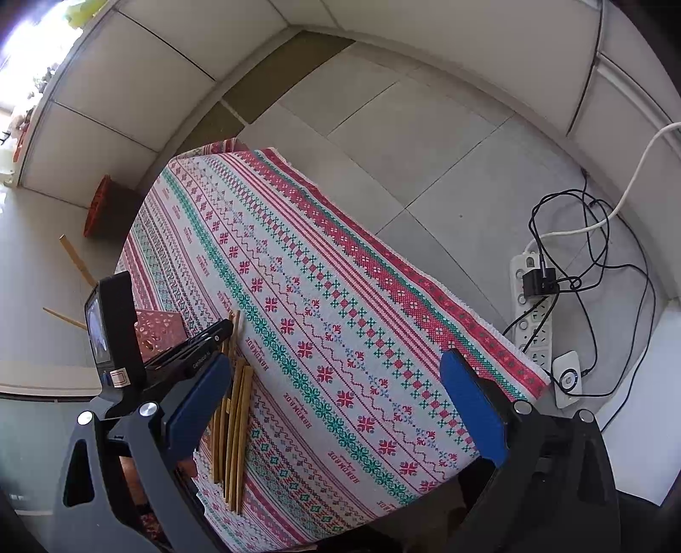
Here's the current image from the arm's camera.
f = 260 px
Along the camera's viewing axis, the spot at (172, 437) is 0.057 meters out.
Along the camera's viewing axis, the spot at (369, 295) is 0.212 meters out.
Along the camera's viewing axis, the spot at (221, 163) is 0.336 meters out.
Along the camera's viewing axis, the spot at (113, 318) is 0.128 meters out.
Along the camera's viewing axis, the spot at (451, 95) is 0.466 meters out.
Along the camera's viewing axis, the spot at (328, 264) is 0.231 meters out.
